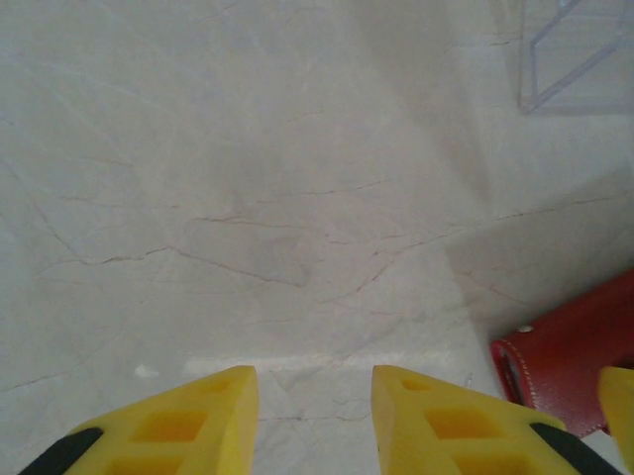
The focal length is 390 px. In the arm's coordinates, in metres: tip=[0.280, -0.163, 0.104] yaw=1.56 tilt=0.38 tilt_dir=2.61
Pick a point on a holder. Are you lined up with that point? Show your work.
Holder: pixel (575, 356)
Going straight down, the gripper lands at: (275, 292)
Error right in the image ≈ 0.137 m
Error up in the image ≈ -0.032 m
Image right, in the arm's axes = (cos(yaw), sin(yaw)) = (cos(1.56), sin(1.56)) = (0.011, 1.000)
Image up, in the arm's axes = (-sin(yaw), cos(yaw)) = (-1.000, 0.011)
Move = error right × image right + error up × image up = 0.137 × (0.011, 1.000) + (-0.032) × (-1.000, 0.011) = (0.034, 0.137) m
New position = tip + move = (0.280, -0.163) + (0.034, 0.137) = (0.314, -0.026) m
Distance to move = √(0.034² + 0.137²) = 0.141 m
Lined up (within 0.02 m)? 0.141 ≥ 0.02, so no
